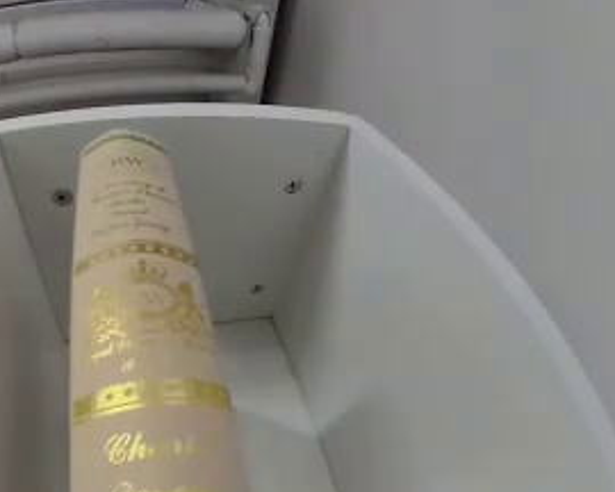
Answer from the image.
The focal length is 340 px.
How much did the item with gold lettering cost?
The photo doesn't show its price, so I can't tell.
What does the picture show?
A cream-coloured tube-shaped item with gold decoration and lettering stands in a white open shelf or bin against a plain grey wall, with pale rounded bars at the top left.
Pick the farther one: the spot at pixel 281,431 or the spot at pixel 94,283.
Looks like the spot at pixel 281,431.
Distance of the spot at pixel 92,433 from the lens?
That's 2.4 in.
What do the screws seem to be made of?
They seem to be made of metal.
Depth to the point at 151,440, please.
2.5 in, roughly.
